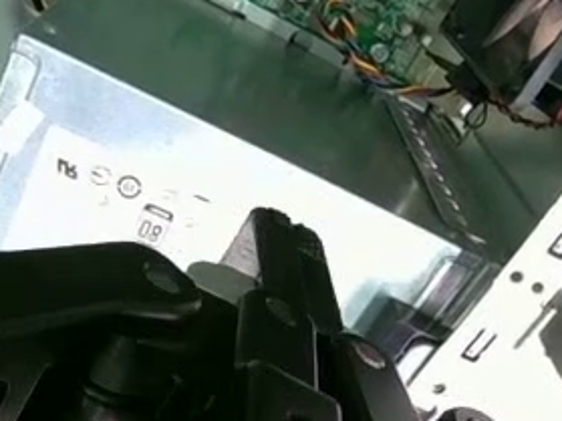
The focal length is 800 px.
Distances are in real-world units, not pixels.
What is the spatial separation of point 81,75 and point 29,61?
0.044 feet

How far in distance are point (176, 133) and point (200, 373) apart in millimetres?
112

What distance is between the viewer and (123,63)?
0.22m

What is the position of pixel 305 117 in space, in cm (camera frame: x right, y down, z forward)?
(0.7, -2.9, 26.2)

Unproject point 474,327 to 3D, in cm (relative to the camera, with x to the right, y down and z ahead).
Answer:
(5.3, 3.2, 22.1)

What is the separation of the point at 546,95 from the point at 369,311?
74 mm

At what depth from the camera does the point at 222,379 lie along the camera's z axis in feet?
0.34

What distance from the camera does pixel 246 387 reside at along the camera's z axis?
9.1 cm

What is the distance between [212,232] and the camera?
22.2 centimetres

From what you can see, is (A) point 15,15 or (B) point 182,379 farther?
(A) point 15,15

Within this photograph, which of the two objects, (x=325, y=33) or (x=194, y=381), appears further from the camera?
(x=325, y=33)

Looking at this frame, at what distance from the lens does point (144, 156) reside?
0.696 ft

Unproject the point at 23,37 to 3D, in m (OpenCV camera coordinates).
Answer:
(-0.064, -0.042, 0.198)

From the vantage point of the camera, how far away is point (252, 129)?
8.79 inches

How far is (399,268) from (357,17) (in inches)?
5.78

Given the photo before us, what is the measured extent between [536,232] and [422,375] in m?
0.05

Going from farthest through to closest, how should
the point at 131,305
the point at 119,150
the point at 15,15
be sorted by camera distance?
the point at 15,15
the point at 119,150
the point at 131,305

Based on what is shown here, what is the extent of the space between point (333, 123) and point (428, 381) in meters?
0.09

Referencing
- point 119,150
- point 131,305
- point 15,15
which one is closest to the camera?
point 131,305

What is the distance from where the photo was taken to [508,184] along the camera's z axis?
26.4 centimetres

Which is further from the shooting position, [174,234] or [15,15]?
[15,15]

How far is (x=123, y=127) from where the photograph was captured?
209 mm

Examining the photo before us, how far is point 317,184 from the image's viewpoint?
0.714 ft
